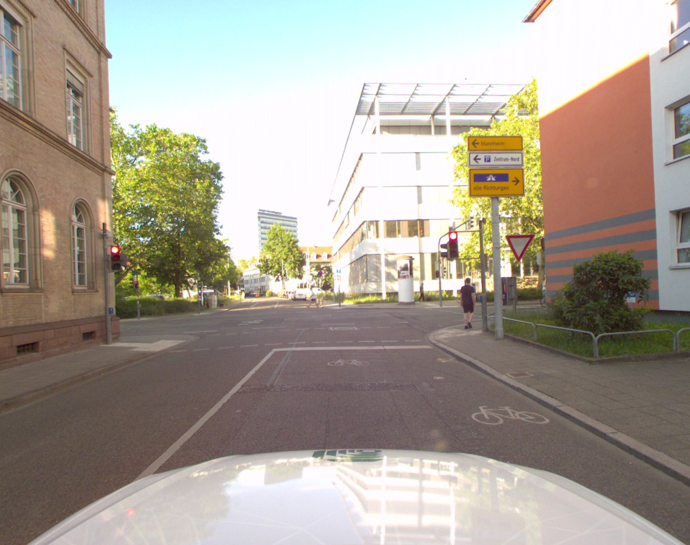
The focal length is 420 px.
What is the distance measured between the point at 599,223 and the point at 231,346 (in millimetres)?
12555

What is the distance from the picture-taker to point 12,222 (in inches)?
401

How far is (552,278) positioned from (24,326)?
1735 cm

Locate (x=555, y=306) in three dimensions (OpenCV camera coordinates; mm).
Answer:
(5713, 934, 11496)

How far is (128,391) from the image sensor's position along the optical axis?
7249mm

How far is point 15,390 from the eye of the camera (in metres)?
7.23

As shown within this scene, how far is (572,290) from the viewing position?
30.5 ft

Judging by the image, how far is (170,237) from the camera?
3797 cm

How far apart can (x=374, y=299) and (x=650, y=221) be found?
29.4 meters

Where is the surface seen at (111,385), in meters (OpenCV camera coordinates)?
(-4.41, 2.11, 7.87)

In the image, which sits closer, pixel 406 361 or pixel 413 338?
pixel 406 361

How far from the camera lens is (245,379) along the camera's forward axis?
7.45 m

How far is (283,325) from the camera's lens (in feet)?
62.2

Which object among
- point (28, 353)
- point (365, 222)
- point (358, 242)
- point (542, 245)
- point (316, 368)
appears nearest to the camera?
point (316, 368)

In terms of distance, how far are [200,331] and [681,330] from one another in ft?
53.3

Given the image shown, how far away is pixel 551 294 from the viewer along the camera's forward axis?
11.6 metres

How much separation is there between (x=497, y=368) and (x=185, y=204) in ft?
98.5

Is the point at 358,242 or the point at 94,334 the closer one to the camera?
the point at 94,334

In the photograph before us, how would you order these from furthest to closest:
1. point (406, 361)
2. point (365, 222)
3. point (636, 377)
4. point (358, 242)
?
point (358, 242)
point (365, 222)
point (406, 361)
point (636, 377)

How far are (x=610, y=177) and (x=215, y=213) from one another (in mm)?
29792

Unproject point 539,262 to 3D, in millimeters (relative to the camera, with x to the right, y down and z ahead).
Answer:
(8604, -387, 18773)

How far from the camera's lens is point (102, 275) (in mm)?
14320

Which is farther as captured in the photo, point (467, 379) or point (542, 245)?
point (542, 245)
